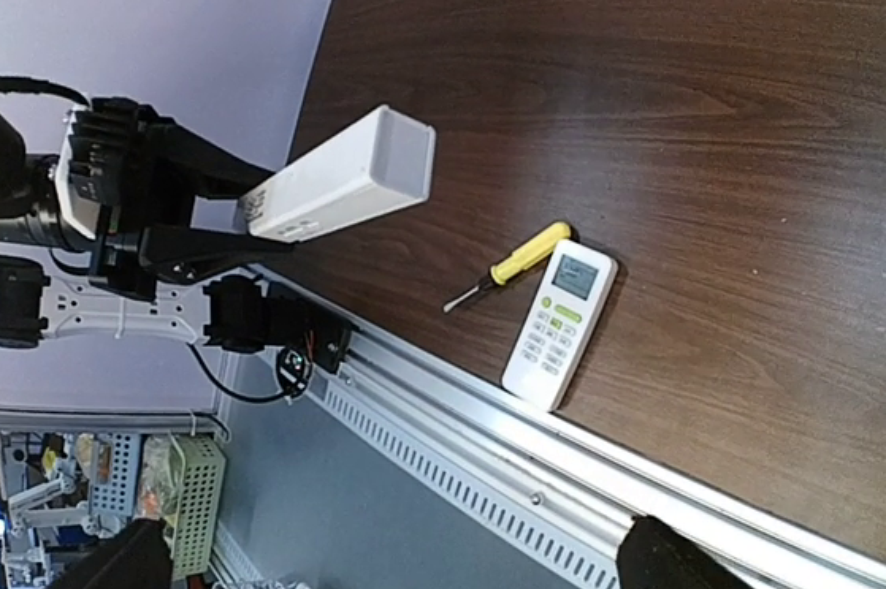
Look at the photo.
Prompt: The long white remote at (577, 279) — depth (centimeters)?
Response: ~40.9 cm.

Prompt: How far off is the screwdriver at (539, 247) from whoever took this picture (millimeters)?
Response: ~442 mm.

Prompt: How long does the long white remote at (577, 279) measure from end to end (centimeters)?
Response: ~13.5 cm.

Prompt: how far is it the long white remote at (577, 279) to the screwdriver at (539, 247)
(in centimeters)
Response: ~4.8 cm.

